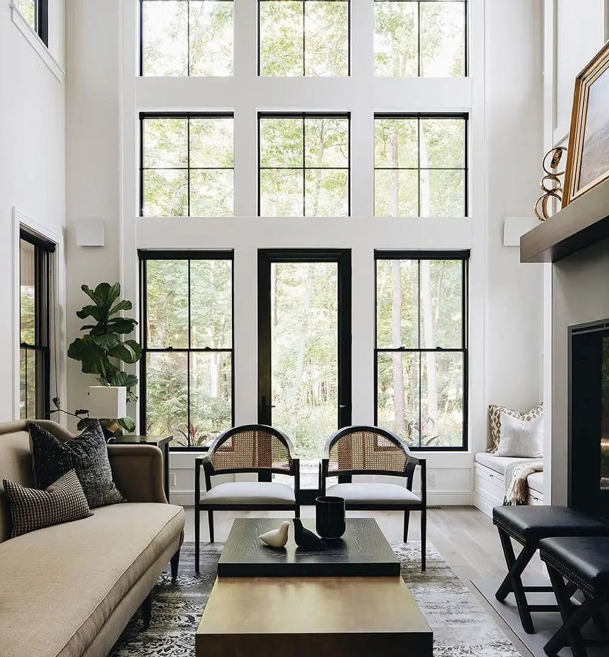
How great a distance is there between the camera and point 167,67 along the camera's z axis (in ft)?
19.3

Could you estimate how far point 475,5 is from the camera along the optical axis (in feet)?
19.0

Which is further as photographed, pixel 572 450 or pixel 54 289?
pixel 54 289

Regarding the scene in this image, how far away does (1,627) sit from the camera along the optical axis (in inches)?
75.2

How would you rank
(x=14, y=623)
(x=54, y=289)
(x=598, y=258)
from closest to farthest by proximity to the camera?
(x=14, y=623) < (x=598, y=258) < (x=54, y=289)

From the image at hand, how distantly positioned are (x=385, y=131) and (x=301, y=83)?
812 millimetres

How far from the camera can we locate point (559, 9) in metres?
3.79

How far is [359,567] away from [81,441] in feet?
5.48

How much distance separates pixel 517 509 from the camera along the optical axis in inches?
132

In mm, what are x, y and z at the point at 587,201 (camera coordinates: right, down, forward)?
(1129, -509, 2740)

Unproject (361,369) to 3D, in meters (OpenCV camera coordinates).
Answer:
(0.47, 0.34, 5.72)

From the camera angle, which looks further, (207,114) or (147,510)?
(207,114)

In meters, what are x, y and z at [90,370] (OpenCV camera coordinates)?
(-1.63, 0.32, 5.23)

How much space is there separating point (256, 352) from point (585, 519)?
3143 mm

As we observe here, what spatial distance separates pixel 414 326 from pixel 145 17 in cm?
351

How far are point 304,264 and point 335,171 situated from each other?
0.84 metres

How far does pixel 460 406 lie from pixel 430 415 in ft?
0.87

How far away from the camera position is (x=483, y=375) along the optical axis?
5.73m

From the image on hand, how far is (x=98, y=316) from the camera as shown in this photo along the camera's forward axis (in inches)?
210

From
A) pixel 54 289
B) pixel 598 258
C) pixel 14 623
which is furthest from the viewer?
pixel 54 289

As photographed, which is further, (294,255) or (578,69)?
(294,255)

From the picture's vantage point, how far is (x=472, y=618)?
3.26 metres

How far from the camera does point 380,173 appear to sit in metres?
5.83
